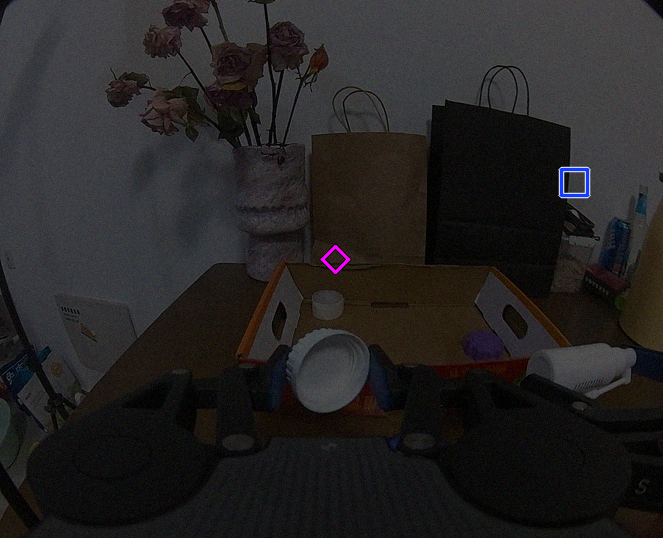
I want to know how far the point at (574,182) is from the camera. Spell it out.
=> Five hundred five millimetres.
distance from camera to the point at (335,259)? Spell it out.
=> Five hundred sixty-two millimetres.
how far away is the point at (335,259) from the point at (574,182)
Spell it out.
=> Five hundred sixty-seven millimetres.
